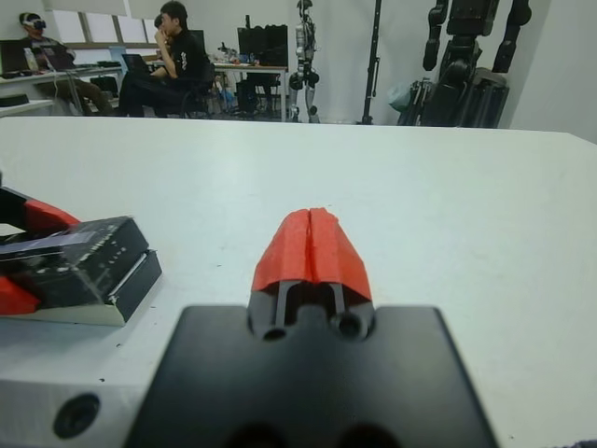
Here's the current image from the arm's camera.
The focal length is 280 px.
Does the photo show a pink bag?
no
Guess how far the box located at <120, 296> is from the lens.
15.7 centimetres
The spot at <520, 356> is how far from the camera?
14.8 centimetres
